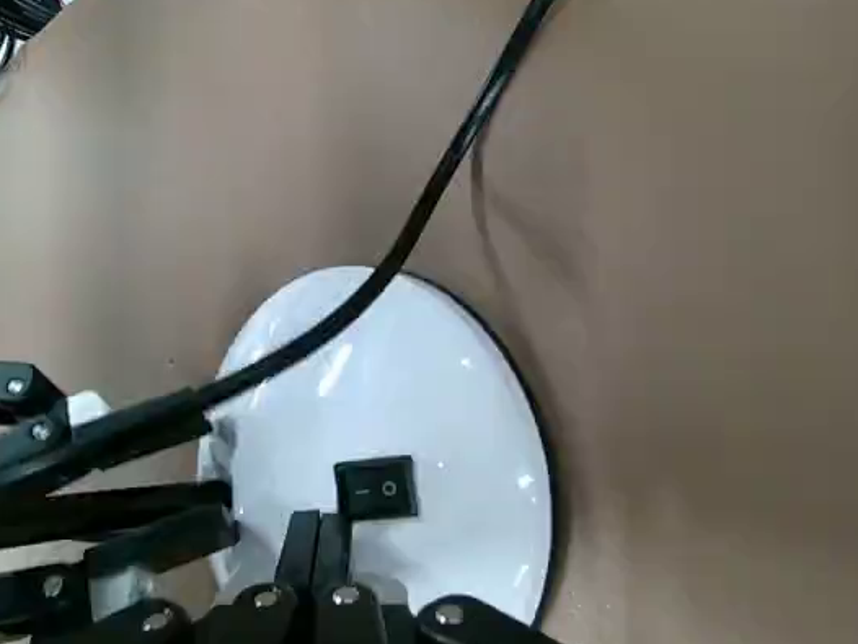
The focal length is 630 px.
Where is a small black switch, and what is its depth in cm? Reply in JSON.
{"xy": [375, 488], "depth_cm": 17.8}
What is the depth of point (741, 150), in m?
0.135
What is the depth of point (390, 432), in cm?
17.9
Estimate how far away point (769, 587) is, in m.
0.126
